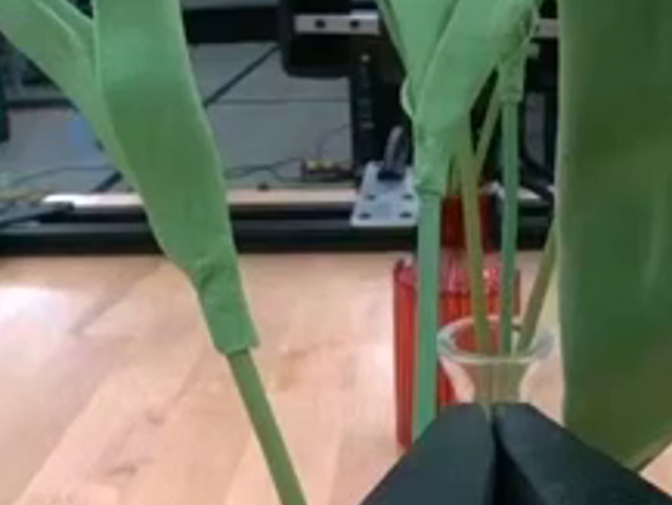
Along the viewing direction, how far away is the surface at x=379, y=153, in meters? 0.903
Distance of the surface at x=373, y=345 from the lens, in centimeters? 59.9
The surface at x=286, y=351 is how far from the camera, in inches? 23.6
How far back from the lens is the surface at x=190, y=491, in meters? 0.457
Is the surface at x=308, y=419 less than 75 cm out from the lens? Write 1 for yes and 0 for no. 1
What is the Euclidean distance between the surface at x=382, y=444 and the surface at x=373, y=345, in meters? 0.122
